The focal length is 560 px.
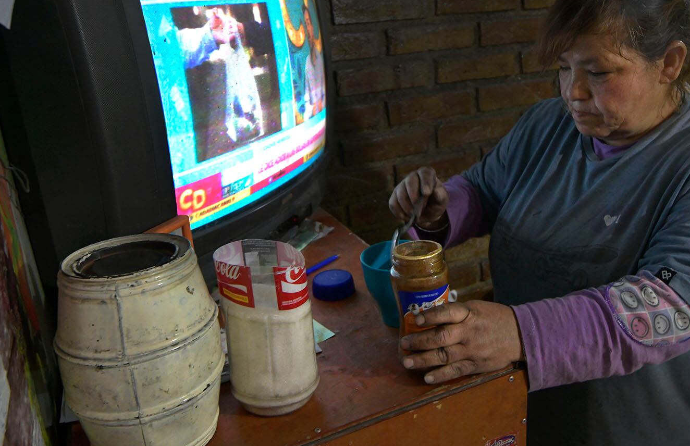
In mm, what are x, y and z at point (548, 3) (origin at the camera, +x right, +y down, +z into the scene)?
(660, -711, 1792)

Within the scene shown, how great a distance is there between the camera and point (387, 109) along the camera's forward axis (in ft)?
5.50

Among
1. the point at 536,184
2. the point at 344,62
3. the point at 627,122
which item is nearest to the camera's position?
the point at 627,122

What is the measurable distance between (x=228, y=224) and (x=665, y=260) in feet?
2.19

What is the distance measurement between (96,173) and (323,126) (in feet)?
2.24

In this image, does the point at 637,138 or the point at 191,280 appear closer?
the point at 191,280

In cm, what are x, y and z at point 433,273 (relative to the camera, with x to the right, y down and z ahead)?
(12, 7, 74)

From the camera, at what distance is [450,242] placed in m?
1.28

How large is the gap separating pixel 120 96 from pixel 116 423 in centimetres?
38

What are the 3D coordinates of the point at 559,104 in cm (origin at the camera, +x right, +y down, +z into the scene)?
(48, -26, 123)

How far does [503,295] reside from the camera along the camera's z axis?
122 cm

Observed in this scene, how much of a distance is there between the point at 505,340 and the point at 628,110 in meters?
0.49

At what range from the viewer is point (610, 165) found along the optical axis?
101 cm

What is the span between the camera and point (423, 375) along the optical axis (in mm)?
753

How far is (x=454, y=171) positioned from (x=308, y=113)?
30.5 inches

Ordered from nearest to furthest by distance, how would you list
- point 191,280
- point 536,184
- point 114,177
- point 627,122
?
point 191,280
point 114,177
point 627,122
point 536,184

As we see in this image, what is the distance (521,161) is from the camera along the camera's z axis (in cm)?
124

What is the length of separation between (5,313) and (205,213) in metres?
0.37

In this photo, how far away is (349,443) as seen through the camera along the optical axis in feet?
2.25

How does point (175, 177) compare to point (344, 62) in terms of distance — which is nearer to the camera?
point (175, 177)

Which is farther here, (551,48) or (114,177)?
(551,48)

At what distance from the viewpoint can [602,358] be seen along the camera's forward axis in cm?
76

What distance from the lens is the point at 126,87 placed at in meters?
0.72
